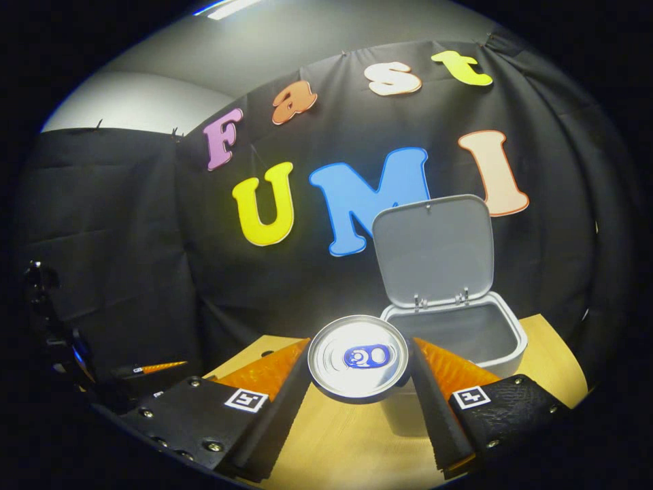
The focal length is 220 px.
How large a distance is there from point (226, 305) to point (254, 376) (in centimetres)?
83.7

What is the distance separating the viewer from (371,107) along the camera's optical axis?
1.773 feet

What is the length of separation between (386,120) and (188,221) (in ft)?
2.952

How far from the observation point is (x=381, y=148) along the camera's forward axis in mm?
548

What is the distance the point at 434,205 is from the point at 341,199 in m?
0.349

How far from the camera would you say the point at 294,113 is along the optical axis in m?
0.642

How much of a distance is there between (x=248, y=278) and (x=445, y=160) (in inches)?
30.65

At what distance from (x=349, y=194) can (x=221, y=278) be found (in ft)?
2.036

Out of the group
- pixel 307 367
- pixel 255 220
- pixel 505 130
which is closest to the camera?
pixel 307 367

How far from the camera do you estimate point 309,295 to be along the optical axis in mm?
693

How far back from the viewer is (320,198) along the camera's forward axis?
0.634 m

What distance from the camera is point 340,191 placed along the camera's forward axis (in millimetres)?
607

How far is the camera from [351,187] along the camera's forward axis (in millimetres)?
593

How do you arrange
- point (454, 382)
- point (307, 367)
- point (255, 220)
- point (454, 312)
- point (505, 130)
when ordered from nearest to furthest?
1. point (454, 382)
2. point (307, 367)
3. point (454, 312)
4. point (505, 130)
5. point (255, 220)

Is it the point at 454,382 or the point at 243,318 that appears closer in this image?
the point at 454,382

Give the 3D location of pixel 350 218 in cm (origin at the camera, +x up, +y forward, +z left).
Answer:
(8.4, 60.7, -6.7)

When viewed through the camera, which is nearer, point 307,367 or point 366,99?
point 307,367

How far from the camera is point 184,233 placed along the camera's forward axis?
2.790ft

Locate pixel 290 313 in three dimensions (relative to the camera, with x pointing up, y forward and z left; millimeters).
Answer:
(-271, 730, 132)

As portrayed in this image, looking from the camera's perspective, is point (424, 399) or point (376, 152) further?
point (376, 152)

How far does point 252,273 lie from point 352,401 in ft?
2.358

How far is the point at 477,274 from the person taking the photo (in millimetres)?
293

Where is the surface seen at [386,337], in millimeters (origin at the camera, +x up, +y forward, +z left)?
(-66, 122, -36)
